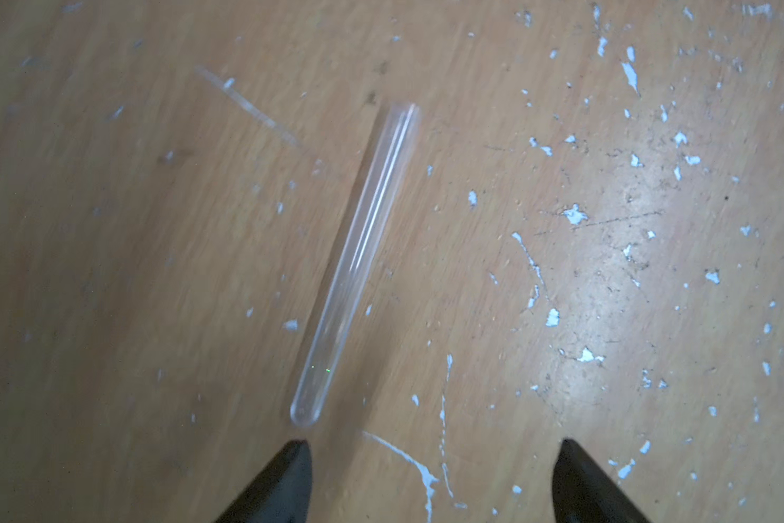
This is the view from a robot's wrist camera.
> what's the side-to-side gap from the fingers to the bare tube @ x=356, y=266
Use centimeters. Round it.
left 3
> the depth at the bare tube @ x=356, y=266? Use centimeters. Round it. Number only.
17
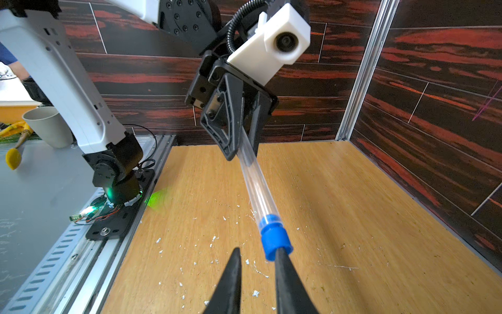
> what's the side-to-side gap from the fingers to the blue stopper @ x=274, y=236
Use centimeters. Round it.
right 1
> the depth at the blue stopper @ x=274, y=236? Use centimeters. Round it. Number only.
10
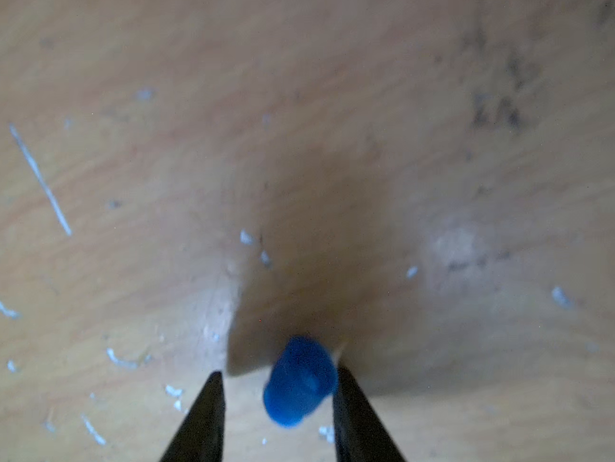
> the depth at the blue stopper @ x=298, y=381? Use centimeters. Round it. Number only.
8
